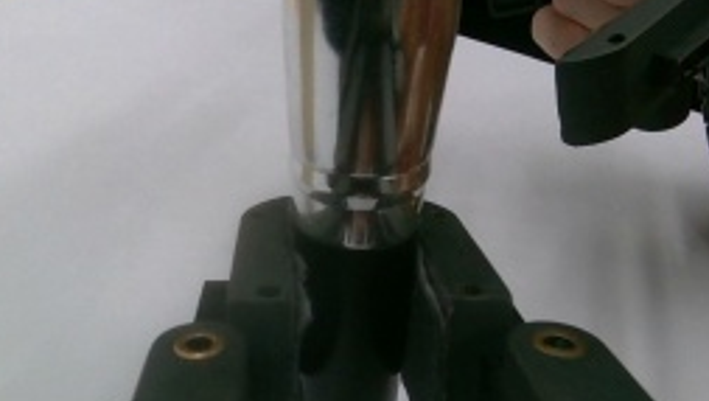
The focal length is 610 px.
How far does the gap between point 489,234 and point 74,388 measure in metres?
0.202

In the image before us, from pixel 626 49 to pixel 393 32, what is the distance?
79 mm

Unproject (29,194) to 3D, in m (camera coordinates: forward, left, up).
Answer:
(0.253, 0.143, 0.003)

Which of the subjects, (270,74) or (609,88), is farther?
(270,74)

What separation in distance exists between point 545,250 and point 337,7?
0.266m

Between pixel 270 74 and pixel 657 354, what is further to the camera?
pixel 270 74

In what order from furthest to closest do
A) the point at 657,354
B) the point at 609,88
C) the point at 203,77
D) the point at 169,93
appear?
1. the point at 203,77
2. the point at 169,93
3. the point at 657,354
4. the point at 609,88

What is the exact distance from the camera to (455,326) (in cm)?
6.7

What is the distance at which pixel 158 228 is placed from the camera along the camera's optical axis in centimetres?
25.6

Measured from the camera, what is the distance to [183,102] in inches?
13.48

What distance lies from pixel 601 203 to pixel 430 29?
0.319m

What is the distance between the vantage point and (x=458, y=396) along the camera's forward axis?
7.0 centimetres

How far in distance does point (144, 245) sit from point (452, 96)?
250 mm

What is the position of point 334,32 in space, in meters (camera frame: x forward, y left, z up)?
(0.064, 0.002, 0.017)

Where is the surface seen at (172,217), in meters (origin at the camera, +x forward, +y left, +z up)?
(0.264, 0.082, -0.008)

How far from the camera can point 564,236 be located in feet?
1.055

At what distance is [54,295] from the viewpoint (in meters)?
0.214

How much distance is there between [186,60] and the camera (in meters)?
0.383

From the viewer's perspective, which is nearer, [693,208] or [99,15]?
[693,208]

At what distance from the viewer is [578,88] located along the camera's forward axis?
13.0 centimetres

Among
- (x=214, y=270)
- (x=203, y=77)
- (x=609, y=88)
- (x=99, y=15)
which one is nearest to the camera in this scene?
(x=609, y=88)

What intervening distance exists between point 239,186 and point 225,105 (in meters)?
0.078

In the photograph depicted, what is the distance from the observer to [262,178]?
0.996 ft
